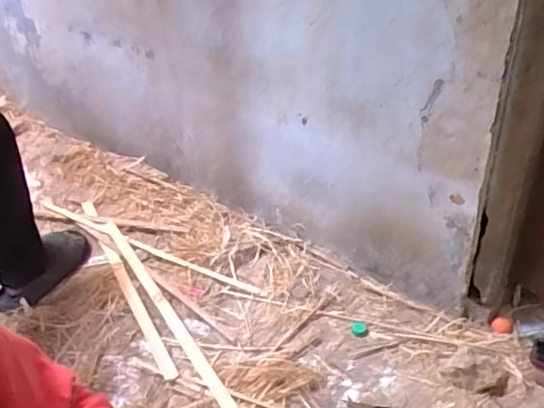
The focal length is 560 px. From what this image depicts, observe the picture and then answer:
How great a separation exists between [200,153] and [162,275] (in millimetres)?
392

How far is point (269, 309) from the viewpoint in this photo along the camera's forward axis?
1.25 meters

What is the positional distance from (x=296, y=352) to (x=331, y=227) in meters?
0.32

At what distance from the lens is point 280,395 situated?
1047 millimetres

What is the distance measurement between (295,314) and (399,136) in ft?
1.45

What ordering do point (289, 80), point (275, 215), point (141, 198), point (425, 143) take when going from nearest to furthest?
1. point (425, 143)
2. point (289, 80)
3. point (275, 215)
4. point (141, 198)

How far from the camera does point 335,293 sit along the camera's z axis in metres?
1.26

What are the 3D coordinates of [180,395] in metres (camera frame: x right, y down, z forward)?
(-0.173, 0.361, 1.060)

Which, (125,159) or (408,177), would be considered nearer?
(408,177)

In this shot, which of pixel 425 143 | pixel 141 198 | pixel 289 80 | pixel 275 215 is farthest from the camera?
pixel 141 198

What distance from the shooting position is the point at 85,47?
67.36 inches

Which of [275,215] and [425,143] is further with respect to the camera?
[275,215]

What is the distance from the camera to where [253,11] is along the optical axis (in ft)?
3.82

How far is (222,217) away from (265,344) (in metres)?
0.44

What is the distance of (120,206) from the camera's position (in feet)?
5.43

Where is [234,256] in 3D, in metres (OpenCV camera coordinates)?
(-0.091, 0.127, 1.371)

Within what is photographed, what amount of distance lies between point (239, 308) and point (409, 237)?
1.329 ft

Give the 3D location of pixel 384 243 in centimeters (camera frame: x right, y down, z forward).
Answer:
(24.5, 8.7, 122.5)

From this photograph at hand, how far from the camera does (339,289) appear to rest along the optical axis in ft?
4.19

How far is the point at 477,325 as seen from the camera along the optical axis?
3.779ft

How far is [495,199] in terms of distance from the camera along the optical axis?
3.332 feet

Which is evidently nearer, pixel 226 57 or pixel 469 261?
pixel 469 261

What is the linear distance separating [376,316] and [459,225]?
11.25 inches
